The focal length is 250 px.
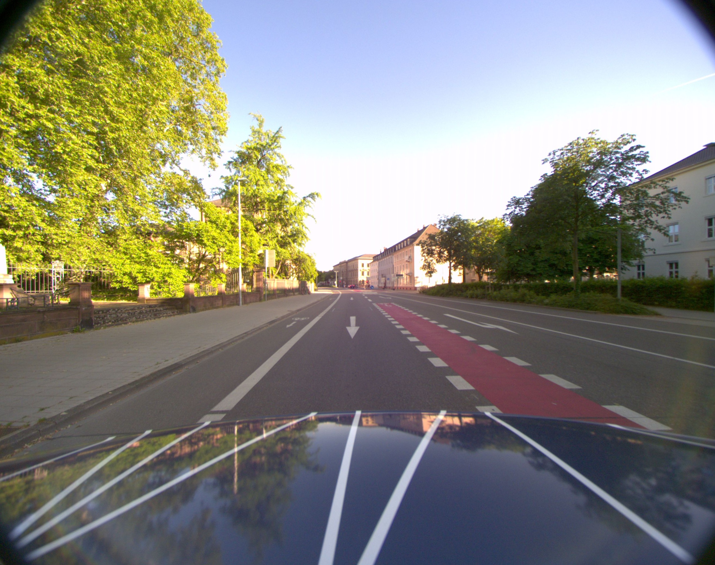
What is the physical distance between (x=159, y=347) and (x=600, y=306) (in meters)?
19.0

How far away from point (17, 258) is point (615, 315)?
33.4m

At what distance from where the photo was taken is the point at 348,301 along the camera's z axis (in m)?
24.3

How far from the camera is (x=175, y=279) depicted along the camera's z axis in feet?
47.8

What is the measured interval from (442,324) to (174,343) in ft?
28.9

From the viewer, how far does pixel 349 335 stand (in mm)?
8066

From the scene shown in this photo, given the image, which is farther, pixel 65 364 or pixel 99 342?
pixel 99 342

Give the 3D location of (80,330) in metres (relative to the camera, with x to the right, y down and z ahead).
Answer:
(-8.27, 1.35, 7.47)

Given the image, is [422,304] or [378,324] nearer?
[378,324]

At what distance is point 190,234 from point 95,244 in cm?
1732

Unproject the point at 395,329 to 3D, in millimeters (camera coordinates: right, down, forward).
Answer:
(1293, 1582, 8960)

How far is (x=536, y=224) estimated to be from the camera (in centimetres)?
1578

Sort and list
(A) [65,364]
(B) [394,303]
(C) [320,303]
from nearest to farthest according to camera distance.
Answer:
(A) [65,364]
(B) [394,303]
(C) [320,303]

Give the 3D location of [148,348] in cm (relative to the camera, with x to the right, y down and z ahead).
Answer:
(-527, 159, 630)

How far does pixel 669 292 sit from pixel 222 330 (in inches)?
931

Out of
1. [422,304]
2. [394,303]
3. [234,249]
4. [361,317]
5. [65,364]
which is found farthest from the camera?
[394,303]

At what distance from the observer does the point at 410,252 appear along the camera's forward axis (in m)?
63.9

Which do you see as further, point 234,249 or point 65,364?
point 234,249

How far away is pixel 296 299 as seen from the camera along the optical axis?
25.4 m

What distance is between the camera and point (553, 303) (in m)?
16.0

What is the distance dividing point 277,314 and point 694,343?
1491 cm

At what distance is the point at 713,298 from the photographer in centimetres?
1289

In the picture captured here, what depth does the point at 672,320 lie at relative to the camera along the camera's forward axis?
1140 centimetres
